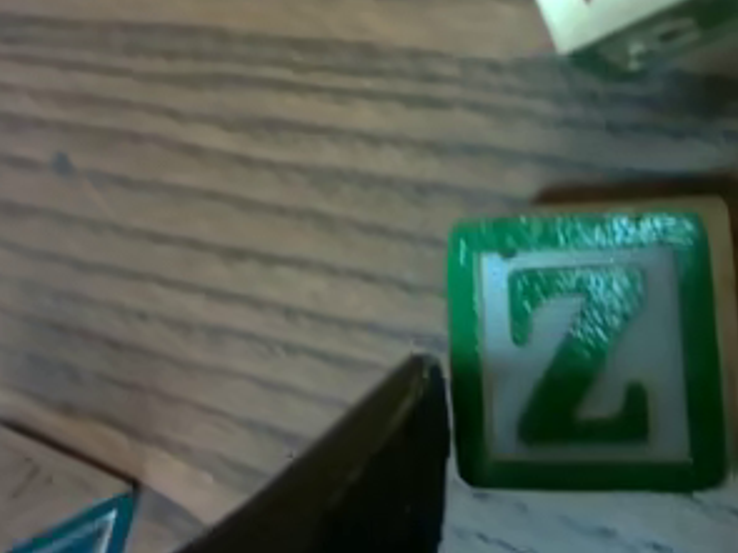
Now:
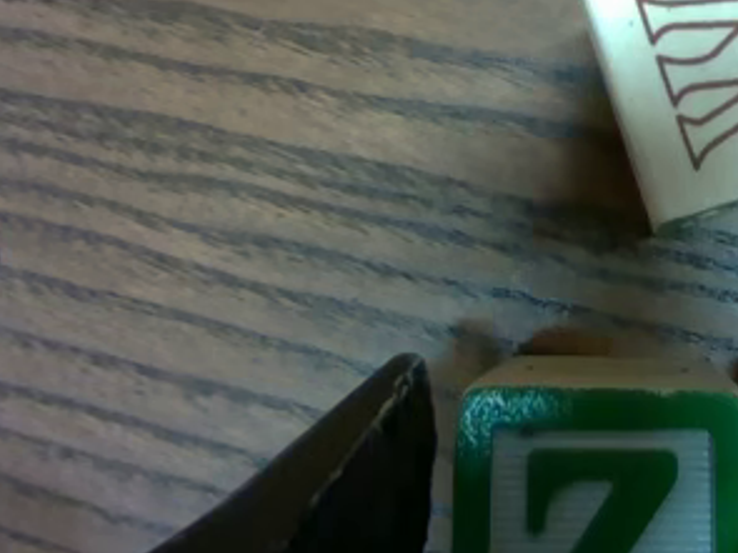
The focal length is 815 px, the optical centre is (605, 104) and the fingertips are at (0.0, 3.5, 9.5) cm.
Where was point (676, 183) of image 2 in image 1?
[572, 18]
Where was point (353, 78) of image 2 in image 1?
out of view
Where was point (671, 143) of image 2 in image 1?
out of view
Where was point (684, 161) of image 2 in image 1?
out of view
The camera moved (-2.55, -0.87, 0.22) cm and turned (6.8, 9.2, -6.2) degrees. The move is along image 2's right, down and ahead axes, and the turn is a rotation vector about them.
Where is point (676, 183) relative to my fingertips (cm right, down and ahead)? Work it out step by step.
In image 1: (572, 18)
Lens distortion: small
With the camera's turn undone = (572, 18) rotated by (-6.8, -9.2, 6.2) degrees = (444, 104)
Parallax in x = 444 - 676 = -232 px
Pixels from centre = 444 - 605 = -161 px
Depth = (focal length * move right - pixels from centre * move ahead) / parallax = (815 * (-2.55) - (-161) * 0.22) / (-232) = (-2078.25 - (-35.42)) / (-232) = -2042.83 / (-232) = 8.8 cm
Right of the camera = (x - centre x) * depth / focal length = (676 - 605) * 8.8 / 815 = 0.8 cm
Down from the camera = (y - centre y) * depth / focal length = (183 - 104) * 8.8 / 815 = 0.9 cm
From the fingertips = (right, down, depth) - fingertips = (0.8, 0.9, 8.8) - (0.0, 3.5, 9.5) = (0.8, -2.6, -0.7) cm
Between the fingers? no
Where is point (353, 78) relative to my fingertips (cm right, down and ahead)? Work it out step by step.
In image 1: out of view, so can't triangulate
Depth by eye: about 12.2 cm
Right of the camera = (x - centre x) * depth / focal length = (353 - 605) * 12.2 / 815 = -3.8 cm
Down from the camera = (y - centre y) * depth / focal length = (78 - 104) * 12.2 / 815 = -0.4 cm
From the fingertips = (right, down, depth) - fingertips = (-3.8, -0.4, 12.2) - (0.0, 3.5, 9.5) = (-3.8, -3.9, 2.7) cm
Between the fingers? no
